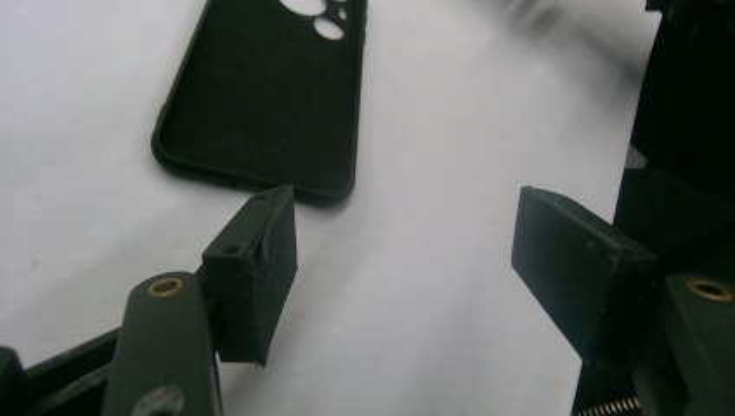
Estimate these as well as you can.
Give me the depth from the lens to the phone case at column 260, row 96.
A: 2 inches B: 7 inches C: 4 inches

B

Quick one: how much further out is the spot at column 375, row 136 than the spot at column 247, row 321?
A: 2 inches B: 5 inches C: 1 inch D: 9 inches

B

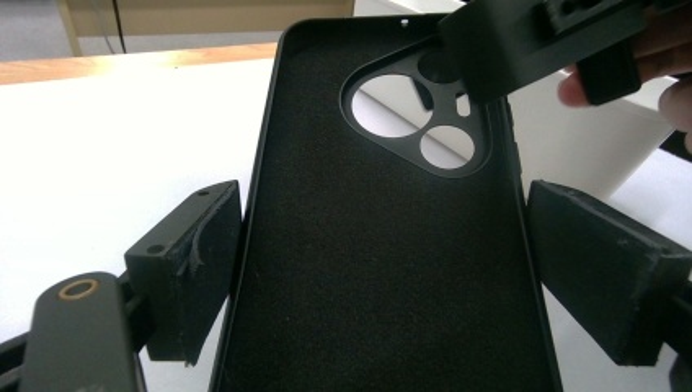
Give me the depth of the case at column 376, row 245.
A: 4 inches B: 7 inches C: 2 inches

A

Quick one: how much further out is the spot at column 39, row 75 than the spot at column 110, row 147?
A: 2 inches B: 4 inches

B

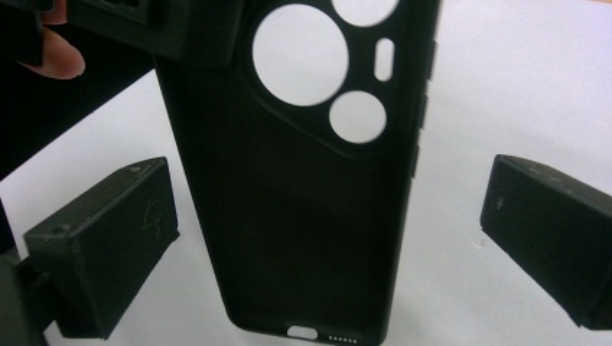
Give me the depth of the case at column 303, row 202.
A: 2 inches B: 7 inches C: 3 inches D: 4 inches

D

